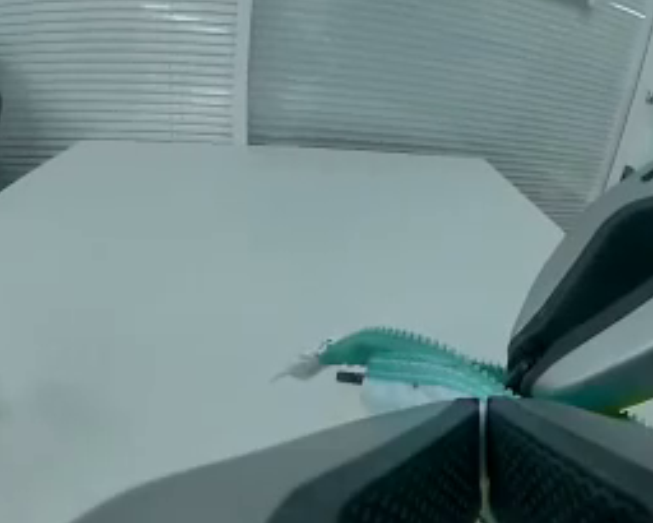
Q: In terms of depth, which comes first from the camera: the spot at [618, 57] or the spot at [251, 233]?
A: spot at [251, 233]
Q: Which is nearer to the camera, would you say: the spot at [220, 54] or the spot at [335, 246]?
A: spot at [335, 246]
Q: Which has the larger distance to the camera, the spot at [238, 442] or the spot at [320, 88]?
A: spot at [320, 88]
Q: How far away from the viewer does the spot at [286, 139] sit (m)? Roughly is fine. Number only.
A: 0.92
